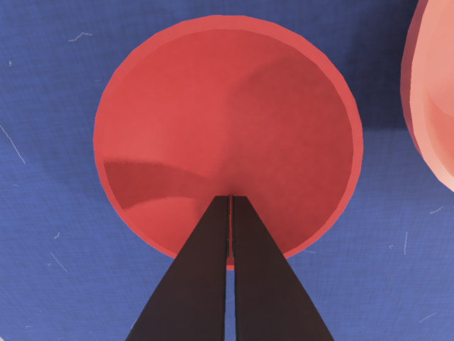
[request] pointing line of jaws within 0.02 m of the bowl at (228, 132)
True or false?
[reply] False.
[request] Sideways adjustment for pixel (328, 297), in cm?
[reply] Right 6.7 cm.
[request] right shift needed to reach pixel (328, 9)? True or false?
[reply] True.
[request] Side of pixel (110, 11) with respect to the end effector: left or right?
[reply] Left.
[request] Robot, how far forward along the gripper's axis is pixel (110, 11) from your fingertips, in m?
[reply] Roughly 0.008 m.
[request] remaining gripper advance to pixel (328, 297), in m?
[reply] Roughly 0.007 m.
